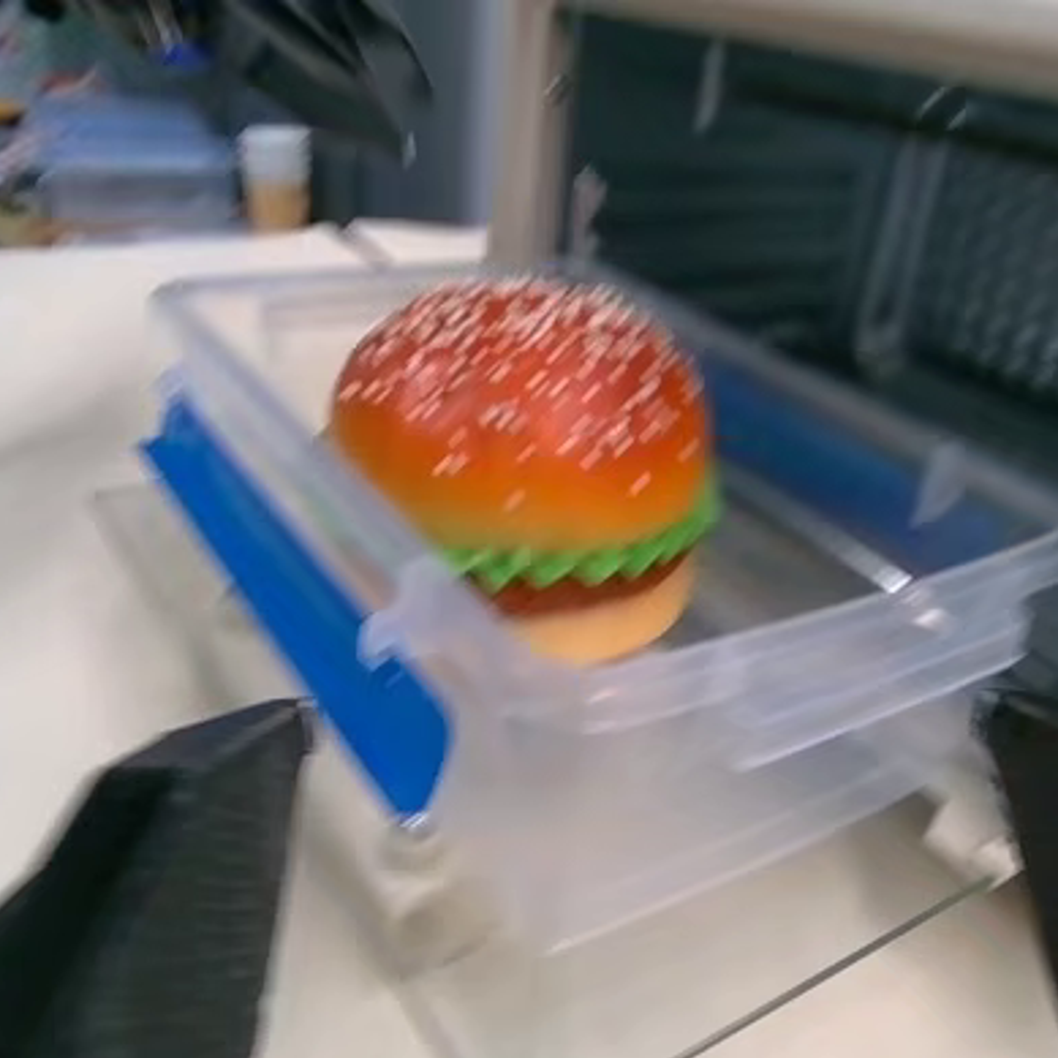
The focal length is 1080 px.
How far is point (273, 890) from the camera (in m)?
0.090
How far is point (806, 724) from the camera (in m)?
0.200
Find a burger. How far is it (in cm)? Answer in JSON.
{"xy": [523, 414], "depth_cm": 23.3}
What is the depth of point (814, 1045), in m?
0.230
